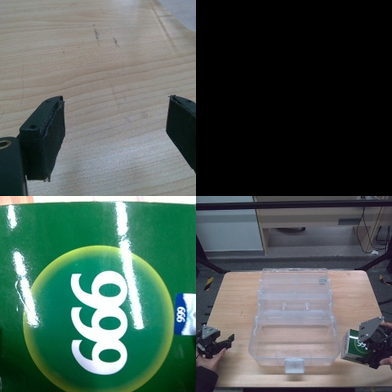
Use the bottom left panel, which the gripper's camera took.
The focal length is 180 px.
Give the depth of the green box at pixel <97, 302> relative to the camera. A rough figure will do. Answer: approx. 66 mm
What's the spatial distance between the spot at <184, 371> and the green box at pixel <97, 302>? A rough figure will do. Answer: approx. 44 mm
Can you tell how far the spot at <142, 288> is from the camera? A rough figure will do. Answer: approx. 68 mm
